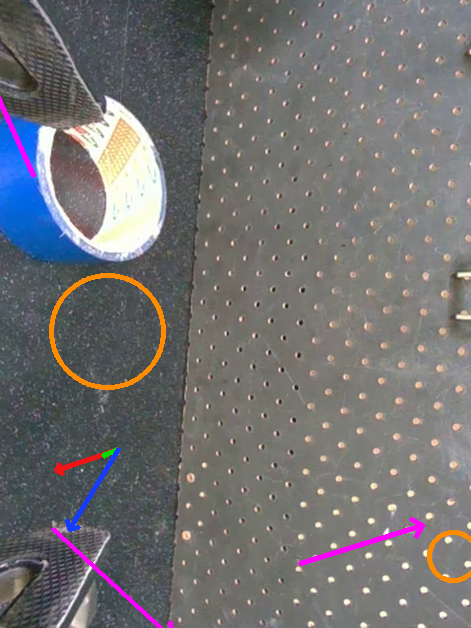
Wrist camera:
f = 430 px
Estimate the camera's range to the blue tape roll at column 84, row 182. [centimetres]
Roughly 28.1 centimetres.

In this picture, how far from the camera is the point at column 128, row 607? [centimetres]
Roughly 33.1 centimetres.

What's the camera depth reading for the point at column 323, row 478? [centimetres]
Roughly 32.6 centimetres.

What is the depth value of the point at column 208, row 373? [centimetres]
Roughly 37.4 centimetres.

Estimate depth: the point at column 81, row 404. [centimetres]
Roughly 28.4 centimetres.

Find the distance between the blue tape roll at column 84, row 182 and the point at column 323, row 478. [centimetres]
Roughly 27.4 centimetres.

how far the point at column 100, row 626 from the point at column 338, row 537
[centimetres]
Roughly 18.8 centimetres.

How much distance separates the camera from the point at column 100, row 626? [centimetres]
Roughly 30.6 centimetres.

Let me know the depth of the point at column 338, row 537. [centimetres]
Roughly 31.8 centimetres.

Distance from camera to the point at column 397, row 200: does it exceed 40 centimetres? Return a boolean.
False

